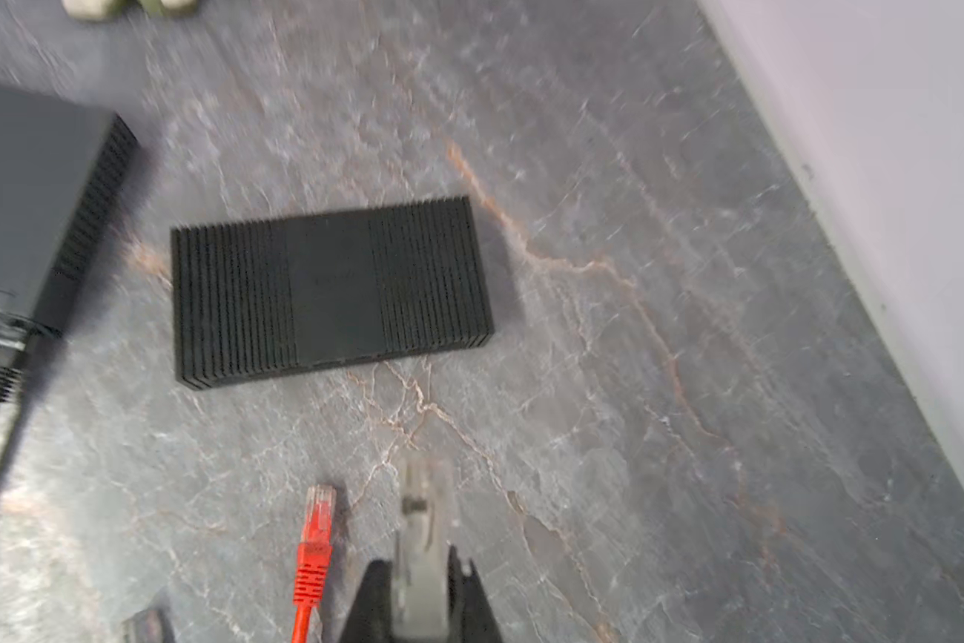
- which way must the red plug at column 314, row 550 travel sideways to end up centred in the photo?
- Right
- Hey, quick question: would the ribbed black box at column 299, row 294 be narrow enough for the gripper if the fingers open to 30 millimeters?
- No
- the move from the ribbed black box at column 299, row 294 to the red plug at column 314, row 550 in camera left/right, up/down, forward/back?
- 9 millimeters right; 102 millimeters down; 13 millimeters back
